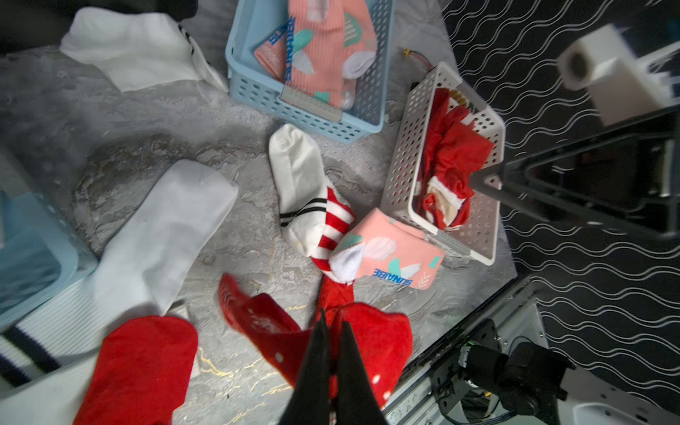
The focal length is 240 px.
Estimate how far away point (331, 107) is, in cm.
30.1
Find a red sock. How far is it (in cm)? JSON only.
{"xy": [147, 353], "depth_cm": 23.5}
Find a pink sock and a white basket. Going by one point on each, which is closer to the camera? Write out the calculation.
Pink sock: pixel (315, 56), depth: about 33.5 cm
White basket: pixel (442, 75), depth: about 44.9 cm
Depths: 33.5 < 44.9
Closer to the camera: pink sock
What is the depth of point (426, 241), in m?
0.382
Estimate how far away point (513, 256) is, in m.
0.635
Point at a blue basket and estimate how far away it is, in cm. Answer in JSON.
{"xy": [352, 127], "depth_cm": 34.2}
